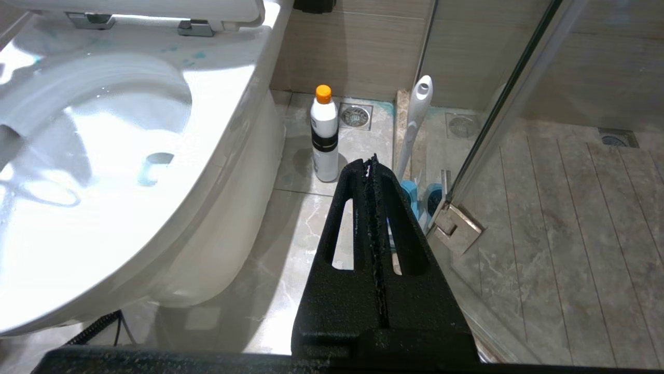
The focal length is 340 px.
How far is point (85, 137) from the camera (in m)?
0.590
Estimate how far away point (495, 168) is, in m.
0.374
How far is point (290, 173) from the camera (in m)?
0.913
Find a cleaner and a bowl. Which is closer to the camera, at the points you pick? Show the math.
Cleaner: pixel (325, 135), depth: about 74.8 cm
Bowl: pixel (104, 172), depth: about 60.4 cm
Compare the depths: 60.4 < 74.8
Answer: bowl
